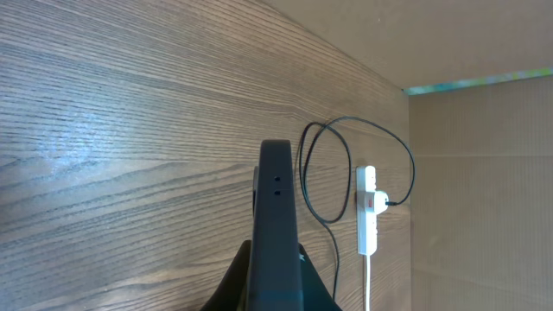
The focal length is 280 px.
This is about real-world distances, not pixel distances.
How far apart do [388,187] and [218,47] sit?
0.640 metres

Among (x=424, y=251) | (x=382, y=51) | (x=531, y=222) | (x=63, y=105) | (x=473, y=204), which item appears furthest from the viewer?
(x=424, y=251)

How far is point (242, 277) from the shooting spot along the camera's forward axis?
68mm

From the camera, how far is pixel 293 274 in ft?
0.235

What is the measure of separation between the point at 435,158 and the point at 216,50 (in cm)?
82.0

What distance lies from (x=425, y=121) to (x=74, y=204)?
0.977 metres

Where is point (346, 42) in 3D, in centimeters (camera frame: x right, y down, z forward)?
(14.4, -23.7, 58.7)

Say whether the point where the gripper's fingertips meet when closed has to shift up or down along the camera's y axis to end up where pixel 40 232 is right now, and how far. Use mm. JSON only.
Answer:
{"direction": "down", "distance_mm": 30}

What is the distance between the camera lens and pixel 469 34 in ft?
1.795

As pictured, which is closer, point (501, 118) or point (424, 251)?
point (501, 118)

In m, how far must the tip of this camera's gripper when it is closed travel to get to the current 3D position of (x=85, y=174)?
0.240

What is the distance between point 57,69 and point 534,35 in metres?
0.782

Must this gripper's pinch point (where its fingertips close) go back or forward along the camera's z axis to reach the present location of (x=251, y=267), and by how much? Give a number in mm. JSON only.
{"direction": "back", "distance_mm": 25}

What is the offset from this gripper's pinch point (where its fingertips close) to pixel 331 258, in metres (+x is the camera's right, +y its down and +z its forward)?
(0.111, 0.176, 0.477)

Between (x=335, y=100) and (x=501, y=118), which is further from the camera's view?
(x=501, y=118)

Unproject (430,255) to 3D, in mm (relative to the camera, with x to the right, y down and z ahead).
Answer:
(507, 329, 922)

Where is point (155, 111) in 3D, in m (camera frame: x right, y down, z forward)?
(-0.135, -0.050, 0.308)

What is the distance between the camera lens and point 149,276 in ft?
0.976

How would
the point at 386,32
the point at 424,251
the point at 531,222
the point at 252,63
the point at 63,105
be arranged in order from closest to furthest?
1. the point at 63,105
2. the point at 252,63
3. the point at 386,32
4. the point at 531,222
5. the point at 424,251

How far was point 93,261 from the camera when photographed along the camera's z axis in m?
0.260

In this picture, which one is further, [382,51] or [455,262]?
[455,262]

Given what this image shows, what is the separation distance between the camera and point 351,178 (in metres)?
0.645

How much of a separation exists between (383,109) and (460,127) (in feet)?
0.918

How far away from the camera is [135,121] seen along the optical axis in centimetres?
29.2

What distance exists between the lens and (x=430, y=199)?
0.925 m

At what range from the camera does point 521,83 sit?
0.772 metres

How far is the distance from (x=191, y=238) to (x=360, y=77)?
1.838ft
